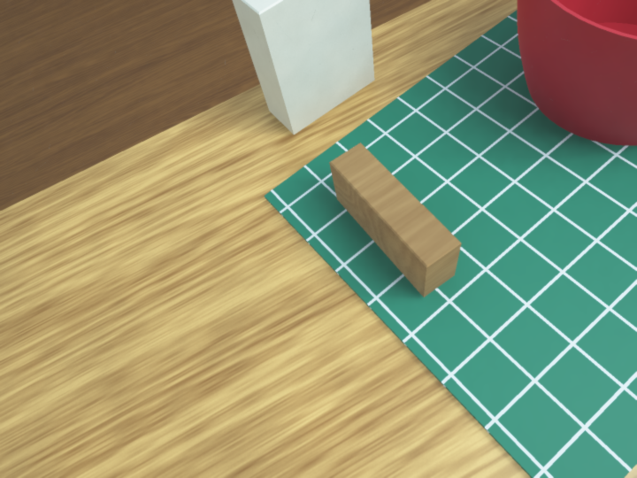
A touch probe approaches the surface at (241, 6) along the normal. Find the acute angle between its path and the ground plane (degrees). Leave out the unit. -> 1
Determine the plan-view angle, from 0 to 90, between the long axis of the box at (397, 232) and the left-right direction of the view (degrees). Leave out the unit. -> 56
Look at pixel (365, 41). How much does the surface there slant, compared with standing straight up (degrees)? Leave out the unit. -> 0
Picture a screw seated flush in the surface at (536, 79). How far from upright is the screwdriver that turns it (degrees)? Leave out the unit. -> 73
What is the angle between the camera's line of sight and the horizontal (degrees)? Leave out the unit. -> 60
